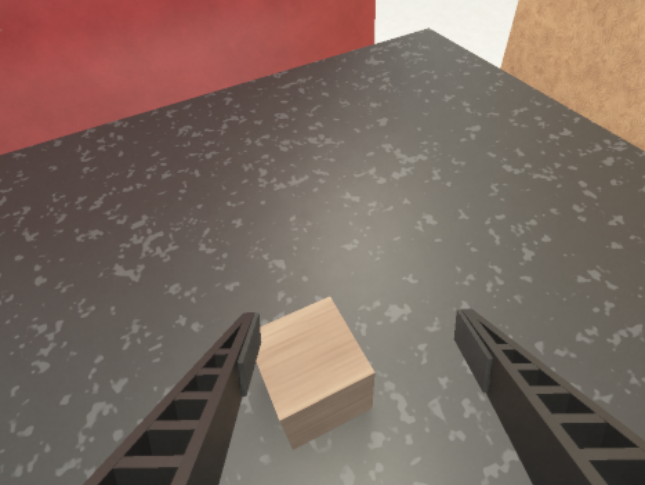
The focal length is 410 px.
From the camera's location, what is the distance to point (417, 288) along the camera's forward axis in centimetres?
27.6

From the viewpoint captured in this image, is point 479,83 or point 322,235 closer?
point 322,235

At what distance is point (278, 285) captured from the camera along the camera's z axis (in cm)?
28.6

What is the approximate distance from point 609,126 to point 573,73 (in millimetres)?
87

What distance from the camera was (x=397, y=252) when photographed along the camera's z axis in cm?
29.8

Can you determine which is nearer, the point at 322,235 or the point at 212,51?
the point at 322,235

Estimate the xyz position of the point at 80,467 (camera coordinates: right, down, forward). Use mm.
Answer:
(-127, 118, 217)

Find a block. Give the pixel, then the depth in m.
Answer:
(314, 372), 0.193 m

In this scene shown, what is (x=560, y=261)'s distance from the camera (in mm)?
282

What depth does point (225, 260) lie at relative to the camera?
304mm

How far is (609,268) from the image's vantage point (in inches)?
10.86

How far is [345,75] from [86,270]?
33.5cm

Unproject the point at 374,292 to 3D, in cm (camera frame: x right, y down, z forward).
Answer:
(3.5, 3.4, 27.7)

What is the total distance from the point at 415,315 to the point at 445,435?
0.073 metres

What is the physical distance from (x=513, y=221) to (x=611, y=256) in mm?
67

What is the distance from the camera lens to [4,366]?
25.9cm

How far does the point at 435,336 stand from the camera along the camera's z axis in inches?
9.93
